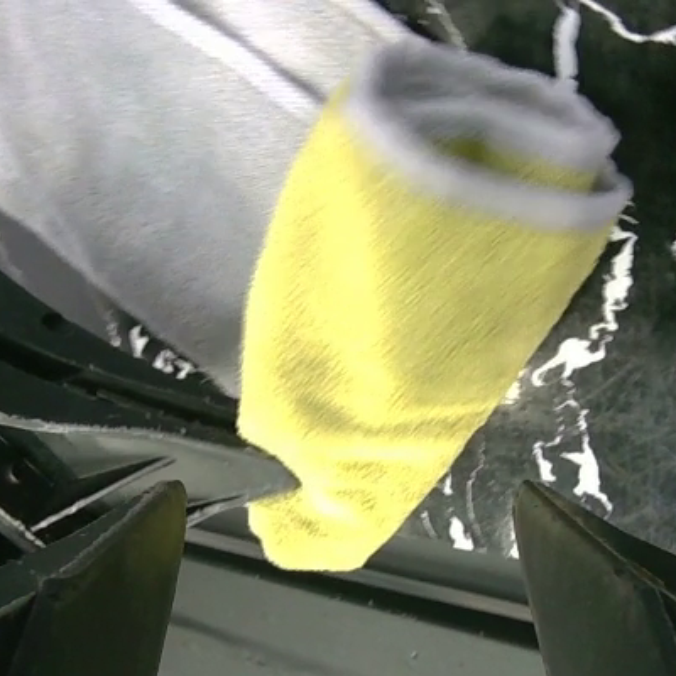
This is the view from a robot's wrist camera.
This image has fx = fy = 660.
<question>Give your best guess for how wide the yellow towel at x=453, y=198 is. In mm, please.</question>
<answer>67 mm</answer>
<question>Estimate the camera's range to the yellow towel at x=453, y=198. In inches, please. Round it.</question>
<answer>5 in</answer>
